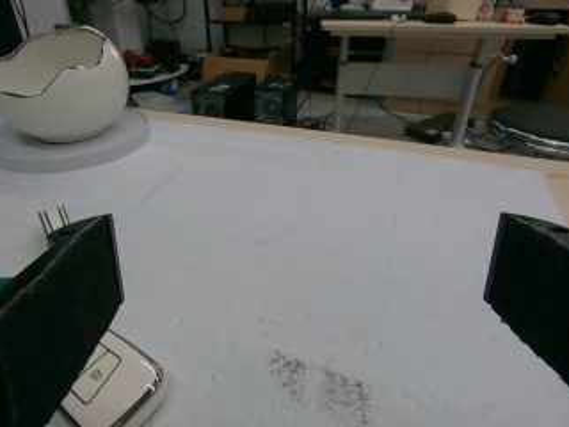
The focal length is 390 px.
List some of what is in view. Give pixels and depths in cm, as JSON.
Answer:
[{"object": "shiny silver rectangular key fob", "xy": [114, 381], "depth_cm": 16.1}]

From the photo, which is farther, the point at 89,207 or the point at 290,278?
the point at 89,207

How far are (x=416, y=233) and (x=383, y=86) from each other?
162.7cm

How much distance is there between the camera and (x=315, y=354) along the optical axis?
19.5cm

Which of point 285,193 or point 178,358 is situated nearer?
point 178,358

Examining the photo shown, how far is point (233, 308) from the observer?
0.22m

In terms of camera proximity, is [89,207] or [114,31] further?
[114,31]

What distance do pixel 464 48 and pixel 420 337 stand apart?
206.3 cm

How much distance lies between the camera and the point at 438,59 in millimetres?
1944

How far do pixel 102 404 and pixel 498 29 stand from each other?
1.48 metres

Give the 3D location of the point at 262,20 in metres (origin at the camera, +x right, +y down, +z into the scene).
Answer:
(-0.164, -1.396, 2.778)

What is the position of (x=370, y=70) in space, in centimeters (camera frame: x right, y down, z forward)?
(38.1, -63.8, 174.4)

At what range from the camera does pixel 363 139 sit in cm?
43.9

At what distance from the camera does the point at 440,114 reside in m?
2.25

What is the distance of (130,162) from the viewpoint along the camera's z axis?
0.38m

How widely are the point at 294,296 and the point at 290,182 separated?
0.461ft

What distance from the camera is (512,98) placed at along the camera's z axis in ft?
7.46

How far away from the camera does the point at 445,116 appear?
87.28 inches
